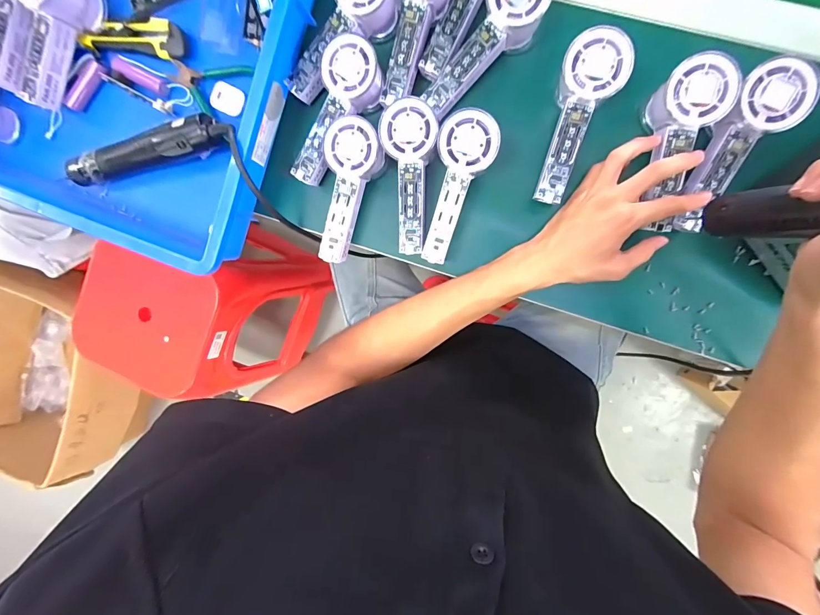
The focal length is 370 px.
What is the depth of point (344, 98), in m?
0.374
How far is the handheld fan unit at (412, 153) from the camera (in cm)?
38.9
